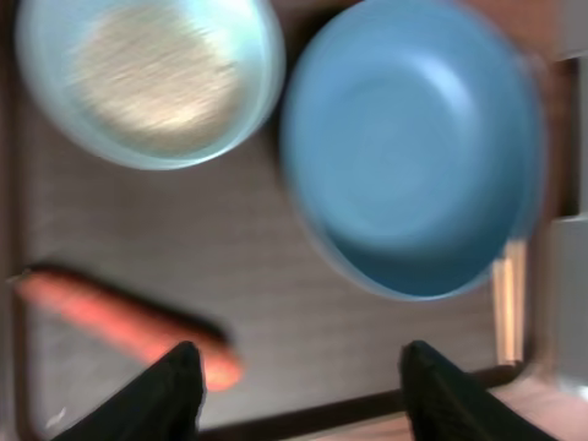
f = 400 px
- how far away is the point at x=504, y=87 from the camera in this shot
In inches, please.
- 11.6 inches.
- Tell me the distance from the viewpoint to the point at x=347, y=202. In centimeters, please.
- 29.3 centimeters.
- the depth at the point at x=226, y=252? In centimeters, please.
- 26.4 centimeters.
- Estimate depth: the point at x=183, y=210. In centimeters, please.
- 25.3 centimeters.
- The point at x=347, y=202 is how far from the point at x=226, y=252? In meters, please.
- 0.096 meters.
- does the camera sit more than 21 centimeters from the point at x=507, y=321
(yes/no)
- Yes.
